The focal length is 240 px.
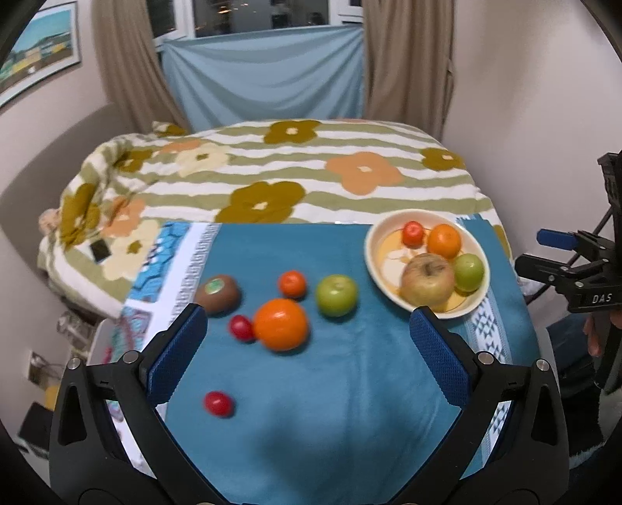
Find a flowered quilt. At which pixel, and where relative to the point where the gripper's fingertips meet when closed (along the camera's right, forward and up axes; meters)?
(292, 175), offset (-0.063, 0.709, 0.260)

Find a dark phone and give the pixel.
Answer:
(100,250)

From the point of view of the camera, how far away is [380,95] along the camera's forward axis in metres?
1.18

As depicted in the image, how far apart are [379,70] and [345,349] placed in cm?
138.7

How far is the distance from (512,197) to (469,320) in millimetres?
816

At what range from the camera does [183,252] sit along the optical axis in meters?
0.37

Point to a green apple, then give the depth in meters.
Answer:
(336, 295), 0.267 meters

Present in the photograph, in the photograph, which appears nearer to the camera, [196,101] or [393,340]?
[393,340]

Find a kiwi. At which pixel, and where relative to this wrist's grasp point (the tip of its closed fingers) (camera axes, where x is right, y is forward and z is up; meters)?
[217, 293], offset (-0.116, 0.150, -0.035)

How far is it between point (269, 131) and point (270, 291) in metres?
1.00

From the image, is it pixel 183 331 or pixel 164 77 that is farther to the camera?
pixel 164 77

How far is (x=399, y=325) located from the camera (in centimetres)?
27.8

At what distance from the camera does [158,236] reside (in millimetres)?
401

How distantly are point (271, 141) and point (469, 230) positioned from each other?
93.2 centimetres

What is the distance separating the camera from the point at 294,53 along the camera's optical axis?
113.4 centimetres

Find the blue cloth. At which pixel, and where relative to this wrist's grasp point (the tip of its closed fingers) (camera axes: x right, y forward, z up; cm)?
[331,388], offset (2.4, 9.9, -13.4)

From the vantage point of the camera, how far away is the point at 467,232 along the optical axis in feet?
1.11

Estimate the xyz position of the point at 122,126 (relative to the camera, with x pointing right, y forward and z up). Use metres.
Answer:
(-1.276, 1.126, 0.764)

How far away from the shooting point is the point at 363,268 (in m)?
0.34

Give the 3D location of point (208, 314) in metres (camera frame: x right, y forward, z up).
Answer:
(-0.135, 0.289, -0.103)

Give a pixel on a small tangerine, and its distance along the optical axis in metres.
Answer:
[292, 283], 0.298 metres

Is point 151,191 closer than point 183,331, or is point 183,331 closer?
point 183,331

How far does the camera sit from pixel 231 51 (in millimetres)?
1084
